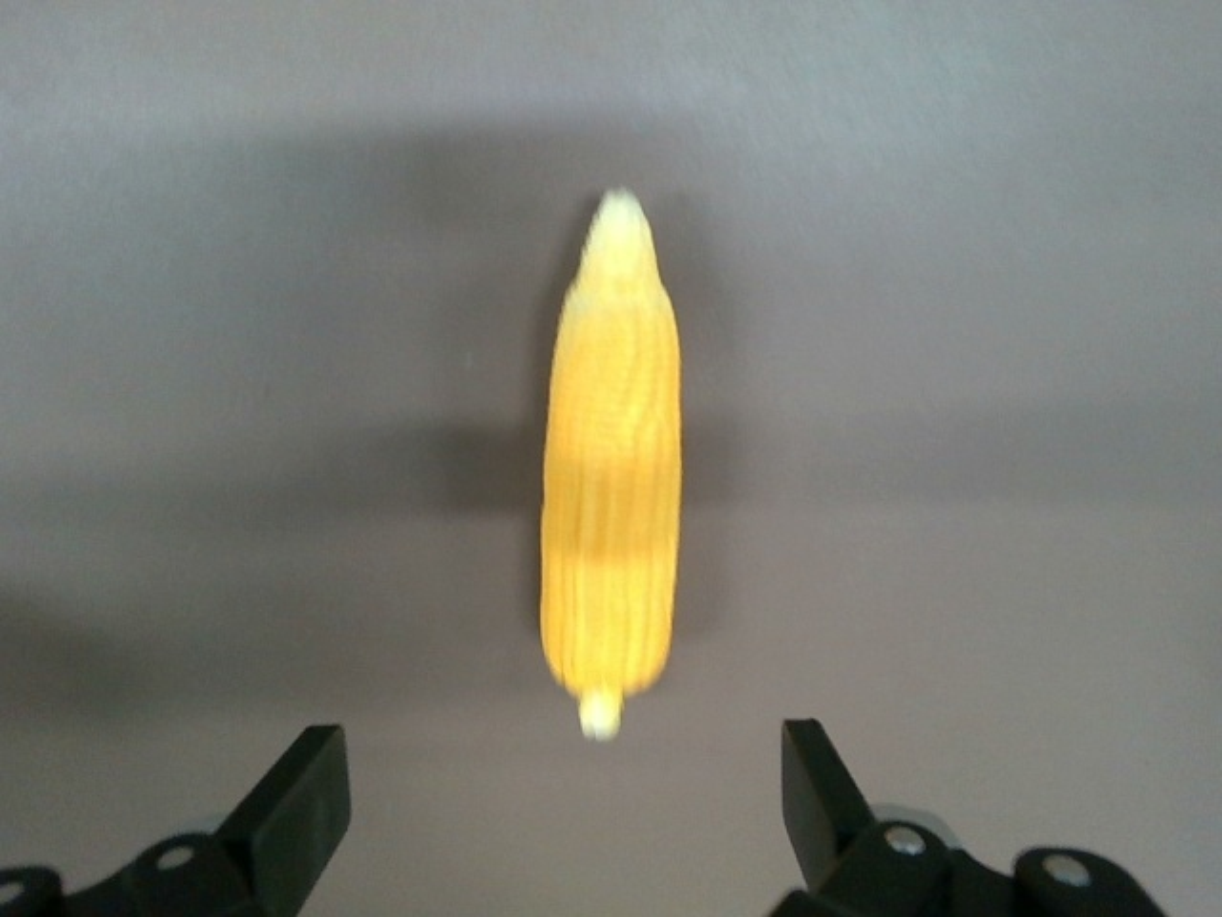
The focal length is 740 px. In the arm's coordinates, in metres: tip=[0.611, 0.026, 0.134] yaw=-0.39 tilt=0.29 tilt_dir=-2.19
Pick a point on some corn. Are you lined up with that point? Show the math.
Corn: pixel (611, 497)
Going straight down, the gripper lands at: (599, 525)
Error right in the picture: about 0.004 m
Error up in the picture: about 0.010 m
Picture right, in the arm's axes = (cos(yaw), sin(yaw)) = (cos(-0.39), sin(-0.39)) = (0.925, -0.380)
Picture up, in the arm's axes = (-sin(yaw), cos(yaw)) = (0.380, 0.925)
Move = error right * picture right + error up * picture up = 0.004 * (0.925, -0.380) + 0.010 * (0.380, 0.925) = (0.007, 0.008) m
Target = tip + move = (0.611, 0.026) + (0.007, 0.008) = (0.618, 0.034) m
Length of the move = sqrt(0.007^2 + 0.008^2) = 0.011 m
Lined up (within 0.02 m)? 0.011 < 0.02, so yes
